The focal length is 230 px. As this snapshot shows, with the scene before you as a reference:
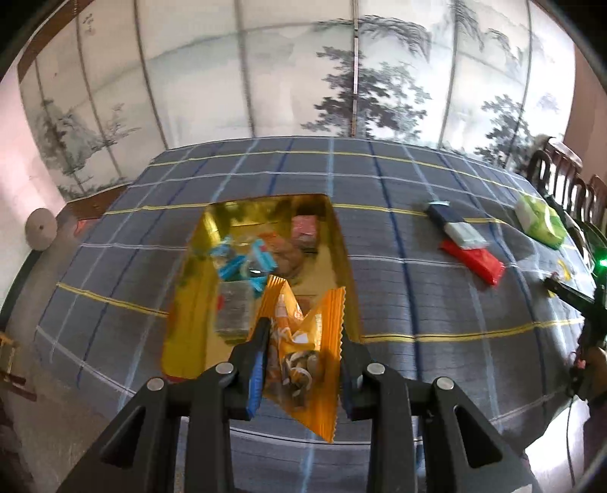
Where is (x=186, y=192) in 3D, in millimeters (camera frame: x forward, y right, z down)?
(427, -234, -144)

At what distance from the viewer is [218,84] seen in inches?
31.61

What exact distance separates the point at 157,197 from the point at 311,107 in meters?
0.809

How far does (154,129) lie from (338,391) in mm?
1393

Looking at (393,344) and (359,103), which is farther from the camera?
(359,103)

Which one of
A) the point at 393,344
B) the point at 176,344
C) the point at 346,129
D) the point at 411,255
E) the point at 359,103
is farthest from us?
the point at 346,129

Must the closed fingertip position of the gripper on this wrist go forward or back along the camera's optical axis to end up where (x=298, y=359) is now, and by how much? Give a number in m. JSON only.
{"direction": "back", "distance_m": 0.039}

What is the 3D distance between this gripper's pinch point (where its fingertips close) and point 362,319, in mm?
128

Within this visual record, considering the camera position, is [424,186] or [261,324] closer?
[261,324]

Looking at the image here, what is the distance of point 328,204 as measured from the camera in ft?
0.981

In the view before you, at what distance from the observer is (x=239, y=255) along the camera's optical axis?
0.283 m

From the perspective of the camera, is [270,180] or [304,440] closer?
[304,440]

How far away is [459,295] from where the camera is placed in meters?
0.245

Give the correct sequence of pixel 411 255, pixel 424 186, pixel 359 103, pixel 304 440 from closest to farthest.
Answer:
pixel 304 440 → pixel 411 255 → pixel 424 186 → pixel 359 103

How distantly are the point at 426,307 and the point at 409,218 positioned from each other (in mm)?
162

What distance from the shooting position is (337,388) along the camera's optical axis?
0.083 metres

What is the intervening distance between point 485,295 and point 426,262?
0.330ft

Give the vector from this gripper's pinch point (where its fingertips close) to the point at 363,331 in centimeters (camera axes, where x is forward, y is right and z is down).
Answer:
(9.7, 6.7, 3.8)

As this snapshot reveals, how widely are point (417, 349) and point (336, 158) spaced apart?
42.6 cm

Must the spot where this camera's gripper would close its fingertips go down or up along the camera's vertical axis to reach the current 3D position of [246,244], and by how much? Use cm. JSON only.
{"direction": "up", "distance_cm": 5.8}

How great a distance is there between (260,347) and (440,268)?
0.912 feet

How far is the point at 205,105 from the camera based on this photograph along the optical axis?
87.8 centimetres

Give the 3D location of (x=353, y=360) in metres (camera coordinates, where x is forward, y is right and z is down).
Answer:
(0.083, 0.021, 0.038)

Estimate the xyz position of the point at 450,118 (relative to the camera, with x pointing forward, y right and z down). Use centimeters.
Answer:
(82.7, 76.7, -72.5)

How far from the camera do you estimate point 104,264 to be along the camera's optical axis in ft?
1.018

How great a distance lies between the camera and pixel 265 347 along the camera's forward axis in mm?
94

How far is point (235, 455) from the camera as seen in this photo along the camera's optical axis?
0.485 feet
